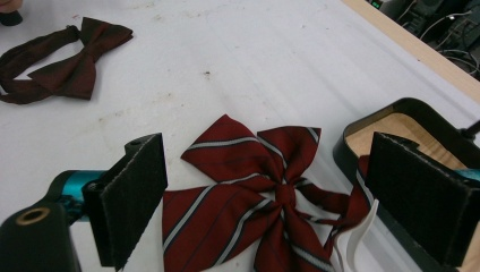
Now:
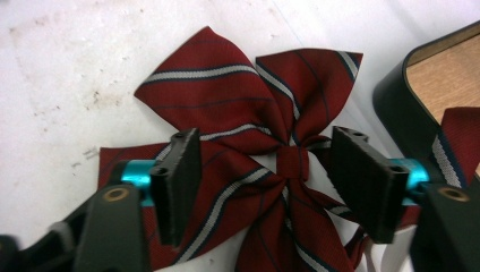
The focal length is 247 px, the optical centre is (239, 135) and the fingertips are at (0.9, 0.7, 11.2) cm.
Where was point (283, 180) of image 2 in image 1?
[280, 204]
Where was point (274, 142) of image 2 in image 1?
[272, 183]
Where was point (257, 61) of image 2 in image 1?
[258, 134]
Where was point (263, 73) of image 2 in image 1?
[262, 141]
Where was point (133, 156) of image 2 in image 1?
[183, 197]
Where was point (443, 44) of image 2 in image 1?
[369, 120]
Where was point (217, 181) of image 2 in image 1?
[238, 209]
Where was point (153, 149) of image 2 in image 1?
[195, 191]
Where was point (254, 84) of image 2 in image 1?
[257, 148]
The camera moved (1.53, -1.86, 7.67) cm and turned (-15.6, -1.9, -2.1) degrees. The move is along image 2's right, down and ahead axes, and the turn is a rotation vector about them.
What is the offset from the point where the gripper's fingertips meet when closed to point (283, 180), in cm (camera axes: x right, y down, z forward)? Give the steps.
Match in image 1: (280, 204)
Lens distortion: small
With the camera's turn undone = (280, 204) rotated by (15.6, 1.9, 2.1) degrees = (286, 137)
Disparity in y = 137 - 180 = -43 px
Pixels from centre = 137 - 135 = 2 px
Depth = (focal length · move down - pixels from centre · move ahead) / disparity = (247 · (-1.86) - 2 · 7.67) / (-43) = (-459.42 - 15.34) / (-43) = -474.76 / (-43) = 11.0 cm
Right of the camera = (x - centre x) · depth / focal length = (283 - 239) · 11.0 / 247 = 2.0 cm
Down from the camera = (y - centre y) · depth / focal length = (180 - 135) · 11.0 / 247 = 2.0 cm
From the fingertips = (right, down, depth) - fingertips = (2.0, 2.0, 11.0) - (0.9, 0.7, 11.2) = (1.1, 1.3, -0.2) cm
Between the fingers? maybe
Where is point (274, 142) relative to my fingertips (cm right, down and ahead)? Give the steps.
Match in image 1: (272, 183)
Lens distortion: small
With the camera's turn undone = (272, 183) rotated by (15.6, 1.9, 2.1) degrees = (279, 117)
Disparity in y = 117 - 142 = -25 px
Pixels from centre = 117 - 135 = -18 px
Depth = (focal length · move down - pixels from centre · move ahead) / disparity = (247 · (-1.86) - (-18) · 7.67) / (-25) = (-459.42 - (-138.06)) / (-25) = -321.36 / (-25) = 12.9 cm
Right of the camera = (x - centre x) · depth / focal length = (274 - 239) · 12.9 / 247 = 1.8 cm
Down from the camera = (y - centre y) · depth / focal length = (142 - 135) · 12.9 / 247 = 0.4 cm
From the fingertips = (right, down, depth) - fingertips = (1.8, 0.4, 12.9) - (0.9, 0.7, 11.2) = (0.9, -0.3, 1.7) cm
Between the fingers? no
